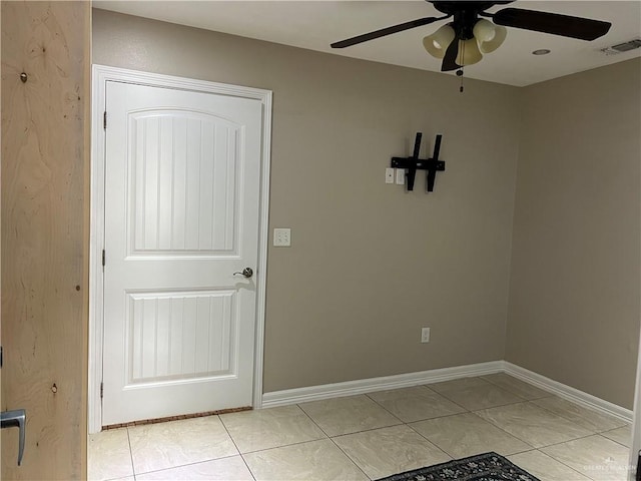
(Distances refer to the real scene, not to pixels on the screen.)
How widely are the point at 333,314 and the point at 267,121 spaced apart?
1424mm

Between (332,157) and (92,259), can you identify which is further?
(332,157)

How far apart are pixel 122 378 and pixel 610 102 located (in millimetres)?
3744

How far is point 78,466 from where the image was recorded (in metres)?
1.09

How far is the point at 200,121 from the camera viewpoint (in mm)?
3037

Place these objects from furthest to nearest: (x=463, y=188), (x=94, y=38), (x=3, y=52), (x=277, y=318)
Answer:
(x=463, y=188)
(x=277, y=318)
(x=94, y=38)
(x=3, y=52)

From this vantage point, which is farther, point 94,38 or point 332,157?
point 332,157

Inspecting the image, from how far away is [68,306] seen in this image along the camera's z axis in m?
1.04

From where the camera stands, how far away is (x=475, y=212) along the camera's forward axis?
4.05 metres

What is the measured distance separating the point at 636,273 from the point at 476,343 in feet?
4.47

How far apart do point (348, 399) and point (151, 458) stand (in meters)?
1.44

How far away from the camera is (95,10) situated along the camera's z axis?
2.74 m

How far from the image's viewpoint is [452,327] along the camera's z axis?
13.3 feet

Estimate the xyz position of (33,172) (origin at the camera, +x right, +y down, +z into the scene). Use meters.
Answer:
(-0.58, -0.14, 0.99)

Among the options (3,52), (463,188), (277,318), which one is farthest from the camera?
(463,188)

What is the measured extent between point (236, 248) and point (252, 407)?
1.10m

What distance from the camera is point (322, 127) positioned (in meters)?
3.38

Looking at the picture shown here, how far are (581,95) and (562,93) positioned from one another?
171 mm

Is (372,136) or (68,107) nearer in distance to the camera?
(68,107)

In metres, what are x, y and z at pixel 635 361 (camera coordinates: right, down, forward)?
(2.13, 0.82, 3.31)

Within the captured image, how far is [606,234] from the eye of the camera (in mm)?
3459

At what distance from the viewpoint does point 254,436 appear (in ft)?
9.66

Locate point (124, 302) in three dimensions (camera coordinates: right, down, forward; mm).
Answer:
(-1180, 371, 2947)
